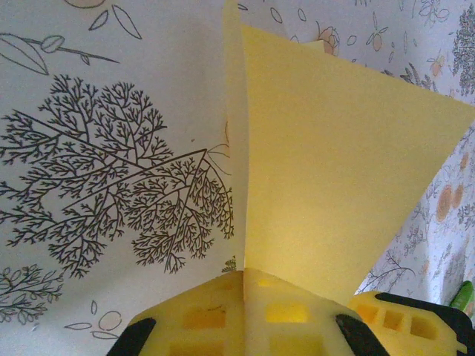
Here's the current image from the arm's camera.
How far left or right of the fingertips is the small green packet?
Right 290 millimeters.
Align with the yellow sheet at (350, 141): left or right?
Right.
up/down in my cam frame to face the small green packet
Down.
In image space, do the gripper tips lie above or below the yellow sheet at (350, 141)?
Below.
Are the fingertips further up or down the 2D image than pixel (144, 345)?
Up.
